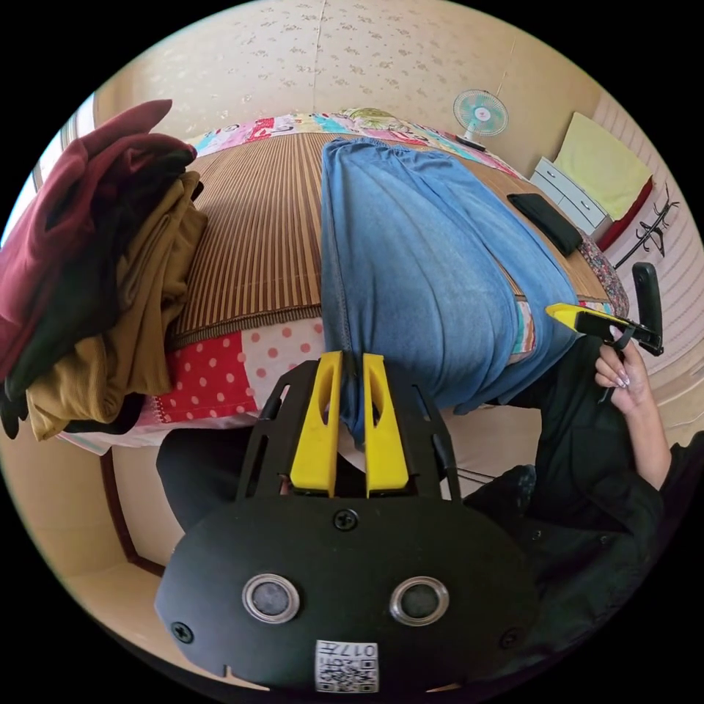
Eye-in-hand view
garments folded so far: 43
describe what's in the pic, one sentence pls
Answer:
A fisheye view of a bedroom shows a black and yellow gripper at a bed with a blue garment spread over a striped mat, a stack of dark red, black and tan clothes on the left, and a small fan at the back.
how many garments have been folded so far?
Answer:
43 garments have been folded so far.
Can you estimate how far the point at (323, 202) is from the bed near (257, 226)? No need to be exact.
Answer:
10 centimetres
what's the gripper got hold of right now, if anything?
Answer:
blue denim-like garment
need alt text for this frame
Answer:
A hand-held gripper with yellow fingers works on a blue garment laid on a bed, next to a pile of clothes.
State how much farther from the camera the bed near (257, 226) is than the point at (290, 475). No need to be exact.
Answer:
16 centimetres
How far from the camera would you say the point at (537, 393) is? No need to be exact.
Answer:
43 centimetres
